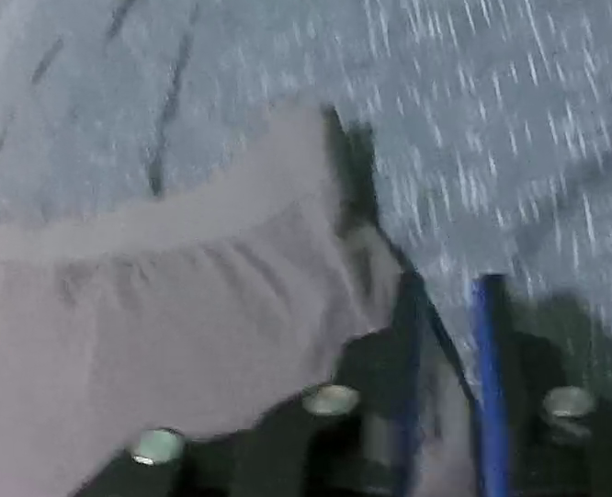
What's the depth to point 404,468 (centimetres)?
7.7

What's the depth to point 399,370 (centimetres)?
9.4

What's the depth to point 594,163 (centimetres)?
13.4

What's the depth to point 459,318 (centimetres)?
14.7

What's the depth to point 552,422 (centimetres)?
7.5

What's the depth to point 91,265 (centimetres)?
26.5

